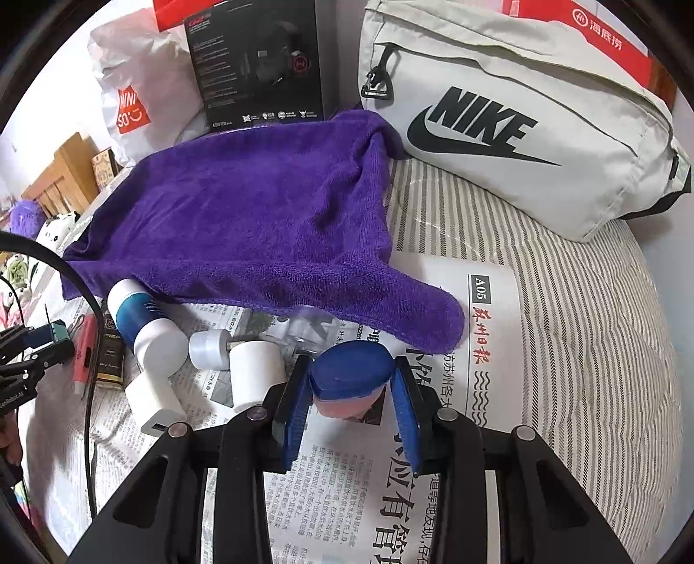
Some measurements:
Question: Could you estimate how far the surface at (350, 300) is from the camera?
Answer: 13.6 cm

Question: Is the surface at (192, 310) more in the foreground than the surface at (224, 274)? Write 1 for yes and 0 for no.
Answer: 0

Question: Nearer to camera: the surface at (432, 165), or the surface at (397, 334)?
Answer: The surface at (397, 334)

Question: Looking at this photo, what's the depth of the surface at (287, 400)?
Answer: 8.1 cm

